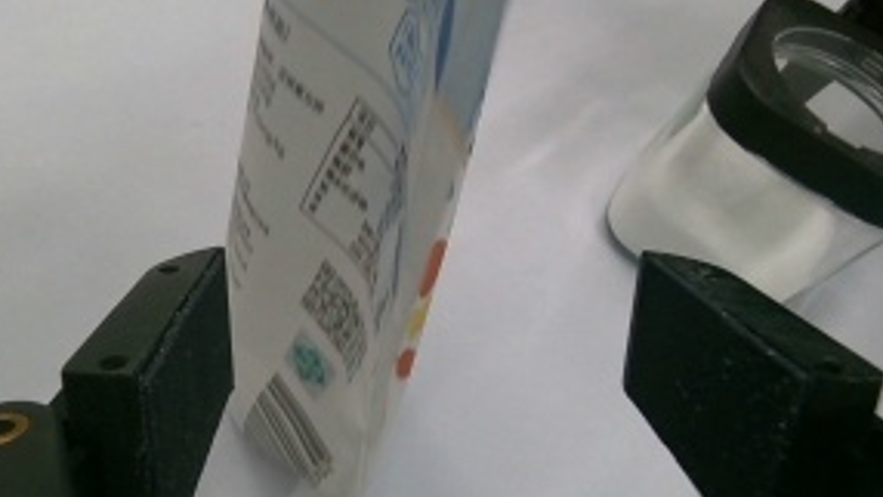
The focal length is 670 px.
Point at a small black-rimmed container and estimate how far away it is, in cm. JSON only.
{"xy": [807, 155], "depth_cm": 18.9}
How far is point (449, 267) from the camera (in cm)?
23.3
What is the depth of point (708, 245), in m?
0.230
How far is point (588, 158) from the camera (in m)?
0.280
